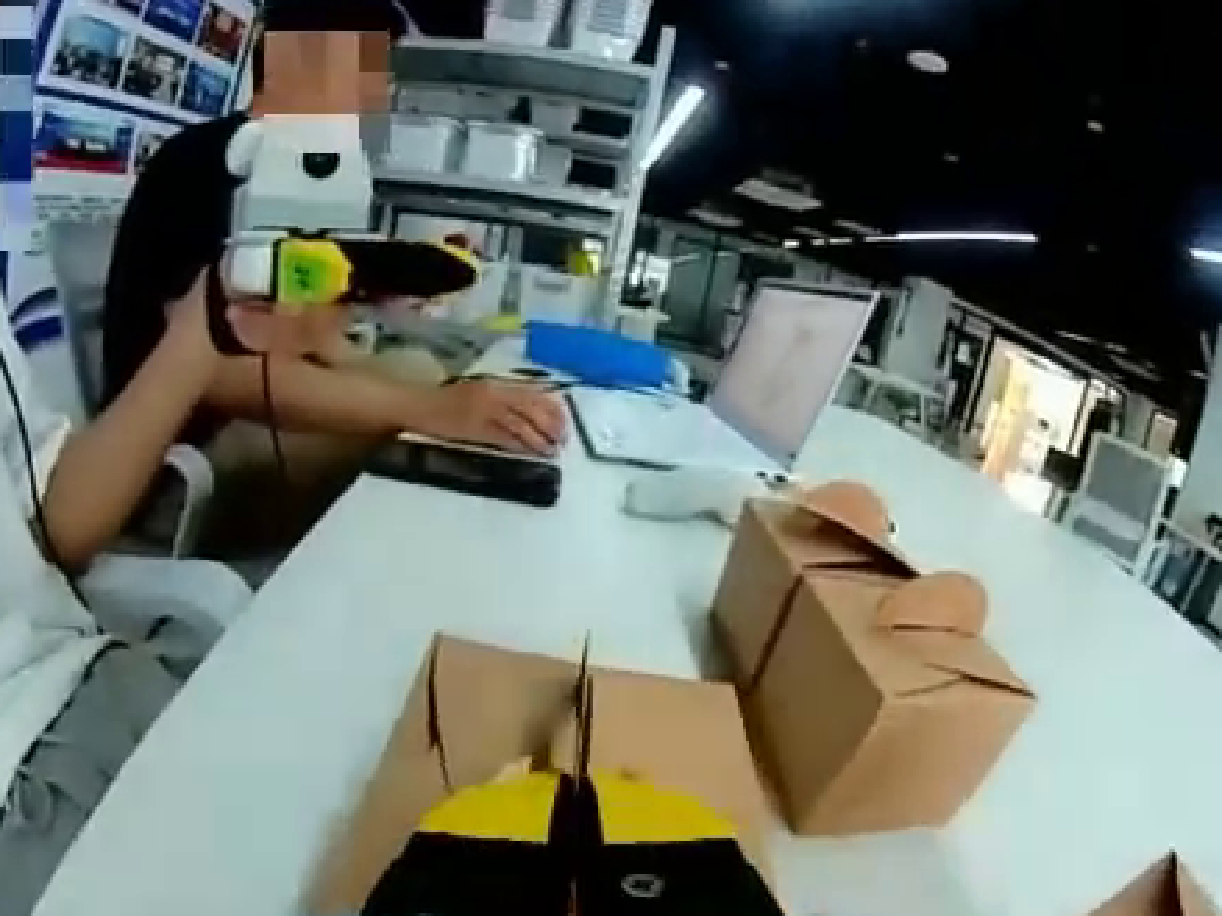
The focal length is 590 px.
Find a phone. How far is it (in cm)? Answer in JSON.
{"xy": [488, 474], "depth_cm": 50.7}
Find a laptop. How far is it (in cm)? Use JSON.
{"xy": [797, 343], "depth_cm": 73.6}
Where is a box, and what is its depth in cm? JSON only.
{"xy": [883, 711], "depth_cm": 18.1}
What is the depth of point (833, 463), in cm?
85.4
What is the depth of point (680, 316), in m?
5.779
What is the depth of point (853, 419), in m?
1.357
